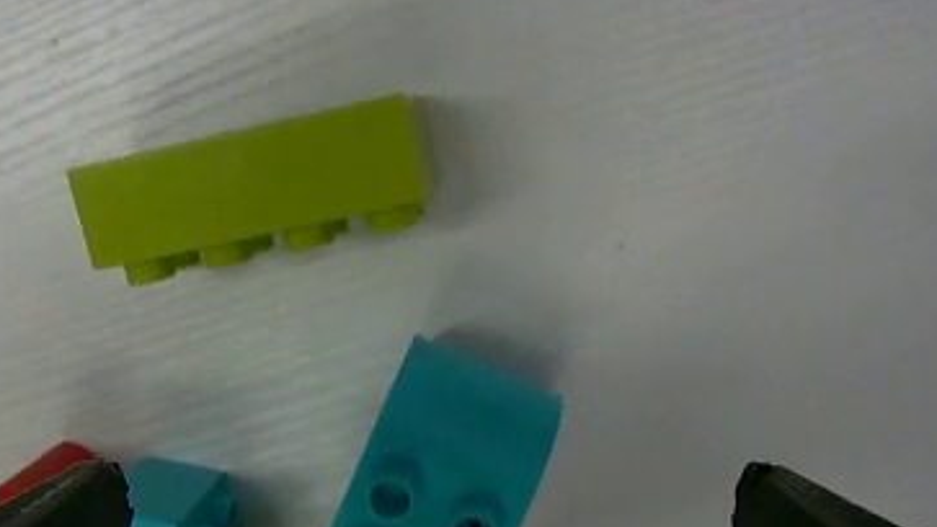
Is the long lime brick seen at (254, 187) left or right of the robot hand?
left
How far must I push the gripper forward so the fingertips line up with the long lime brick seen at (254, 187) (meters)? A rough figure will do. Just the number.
0.06
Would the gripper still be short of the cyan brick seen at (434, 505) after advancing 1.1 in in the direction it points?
Nope.
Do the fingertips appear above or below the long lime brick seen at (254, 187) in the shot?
Below.
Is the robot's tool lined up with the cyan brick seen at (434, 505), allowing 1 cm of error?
Nope.
